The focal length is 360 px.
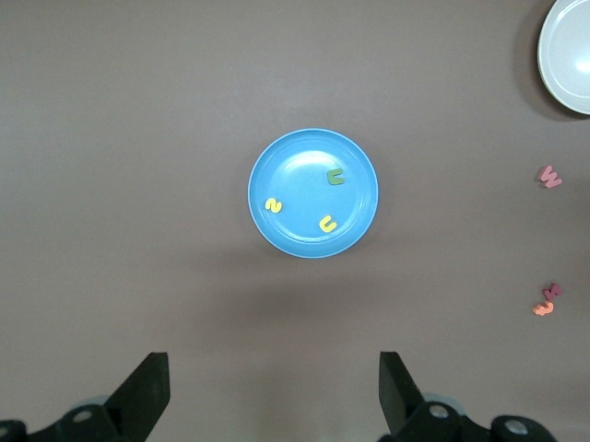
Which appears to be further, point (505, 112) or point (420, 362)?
point (420, 362)

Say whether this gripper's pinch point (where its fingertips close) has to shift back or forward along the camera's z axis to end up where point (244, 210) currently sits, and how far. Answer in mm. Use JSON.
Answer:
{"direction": "forward", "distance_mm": 406}

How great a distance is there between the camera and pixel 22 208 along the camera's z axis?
568 mm

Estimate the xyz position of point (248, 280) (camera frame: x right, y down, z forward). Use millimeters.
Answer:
(-82, 92, 590)

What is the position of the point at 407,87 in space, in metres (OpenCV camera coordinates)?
(0.165, -0.209, 0.539)

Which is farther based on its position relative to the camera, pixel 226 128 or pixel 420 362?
pixel 420 362

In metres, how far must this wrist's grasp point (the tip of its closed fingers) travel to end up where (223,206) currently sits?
0.429

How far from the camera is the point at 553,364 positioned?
2.027 ft

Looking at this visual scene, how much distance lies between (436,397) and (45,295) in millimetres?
695

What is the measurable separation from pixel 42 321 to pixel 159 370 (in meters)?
0.606

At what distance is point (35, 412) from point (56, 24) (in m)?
0.647

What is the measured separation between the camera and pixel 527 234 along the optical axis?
578mm

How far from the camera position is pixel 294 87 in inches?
21.21

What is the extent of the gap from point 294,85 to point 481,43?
11.27 inches

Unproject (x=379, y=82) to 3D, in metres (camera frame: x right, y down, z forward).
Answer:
(0.123, -0.216, 0.538)

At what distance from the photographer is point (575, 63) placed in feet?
1.741

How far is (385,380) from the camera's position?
0.139 meters

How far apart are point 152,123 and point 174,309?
30.3cm

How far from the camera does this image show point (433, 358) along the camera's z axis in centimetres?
61.5

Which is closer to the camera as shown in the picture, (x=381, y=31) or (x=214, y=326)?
(x=381, y=31)

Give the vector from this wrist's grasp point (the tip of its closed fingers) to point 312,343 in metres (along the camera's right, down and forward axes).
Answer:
(0.034, 0.140, 0.445)

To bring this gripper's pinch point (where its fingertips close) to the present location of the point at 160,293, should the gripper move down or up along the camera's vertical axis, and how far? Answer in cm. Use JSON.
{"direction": "down", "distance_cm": 5.2}

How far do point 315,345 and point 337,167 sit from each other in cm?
30.3

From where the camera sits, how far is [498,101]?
1.782ft

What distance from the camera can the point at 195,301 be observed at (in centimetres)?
59.6
